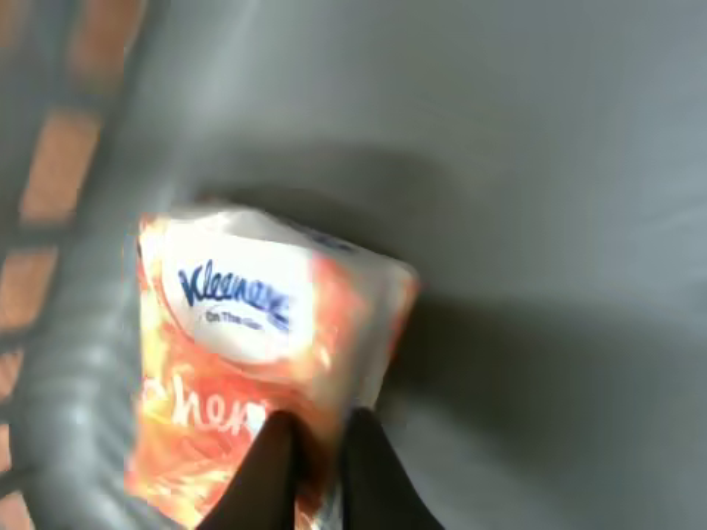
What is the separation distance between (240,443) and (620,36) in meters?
0.092

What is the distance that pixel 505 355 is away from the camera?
9.5 centimetres

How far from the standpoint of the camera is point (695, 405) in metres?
0.085

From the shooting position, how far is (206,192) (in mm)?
116

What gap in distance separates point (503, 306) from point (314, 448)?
44 mm

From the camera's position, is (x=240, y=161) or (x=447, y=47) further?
(x=240, y=161)

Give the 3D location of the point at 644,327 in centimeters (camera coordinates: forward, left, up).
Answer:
(8.5, -4.9, -1.1)

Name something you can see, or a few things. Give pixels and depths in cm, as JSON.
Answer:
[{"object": "orange-and-white Kleenex tissue pack", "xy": [261, 367], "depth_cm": 8.0}, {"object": "grey wall", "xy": [548, 175], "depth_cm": 8.5}]

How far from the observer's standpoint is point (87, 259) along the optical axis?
0.127 metres

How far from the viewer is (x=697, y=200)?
0.078 metres

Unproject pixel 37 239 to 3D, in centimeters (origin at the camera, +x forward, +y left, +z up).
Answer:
(11.4, 8.0, 0.7)

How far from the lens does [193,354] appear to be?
8.5 cm

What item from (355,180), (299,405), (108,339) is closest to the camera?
(299,405)

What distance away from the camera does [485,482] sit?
0.338ft

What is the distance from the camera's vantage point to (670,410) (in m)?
0.086

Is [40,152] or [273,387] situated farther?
[40,152]

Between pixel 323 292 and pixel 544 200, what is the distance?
4.2cm

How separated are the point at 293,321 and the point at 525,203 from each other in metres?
0.046
